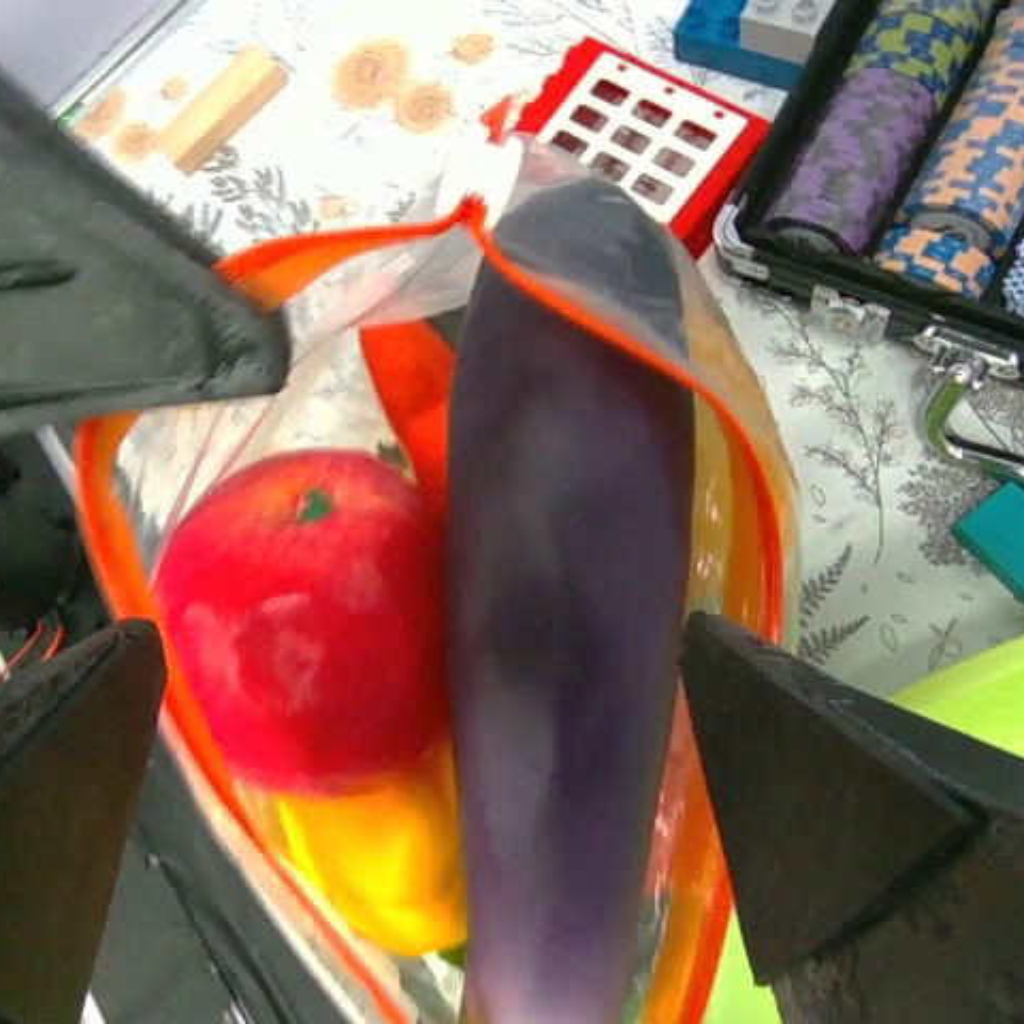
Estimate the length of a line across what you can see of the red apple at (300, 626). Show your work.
True size ≈ 6.9 cm
Endpoints: (296, 453), (304, 792)
Size in the image = √((304 − 296)² + (792 − 453)²) = 339 px
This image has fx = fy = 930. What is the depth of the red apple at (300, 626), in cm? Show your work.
Distance = focal length × true size ÷ size in the image = 930 × 6.9 ÷ 339 = 18.9 cm
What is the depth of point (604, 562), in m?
0.158
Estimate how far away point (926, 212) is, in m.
0.333
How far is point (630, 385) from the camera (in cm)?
16.0
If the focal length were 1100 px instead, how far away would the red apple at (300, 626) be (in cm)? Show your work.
Distance = focal length × true size ÷ size in the image = 1100 × 6.9 ÷ 339 = 22.4 cm
